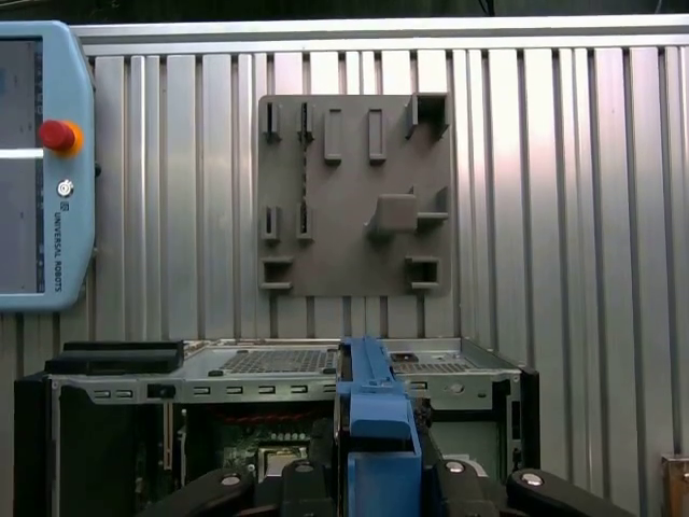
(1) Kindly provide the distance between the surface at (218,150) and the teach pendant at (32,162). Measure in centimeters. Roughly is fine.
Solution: 18 centimeters
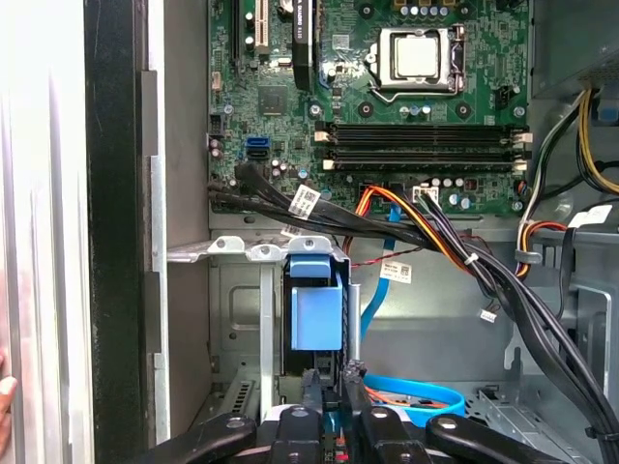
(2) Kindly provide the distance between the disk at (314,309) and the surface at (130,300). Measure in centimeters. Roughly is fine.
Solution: 7 centimeters
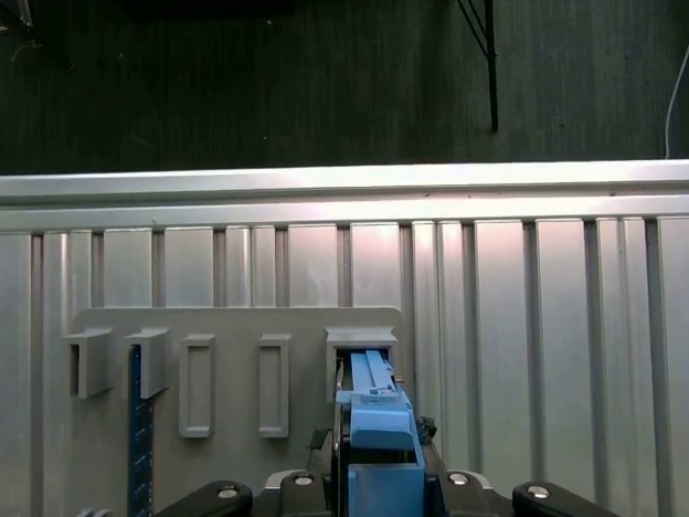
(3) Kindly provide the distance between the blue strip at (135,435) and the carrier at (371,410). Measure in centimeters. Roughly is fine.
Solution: 18 centimeters
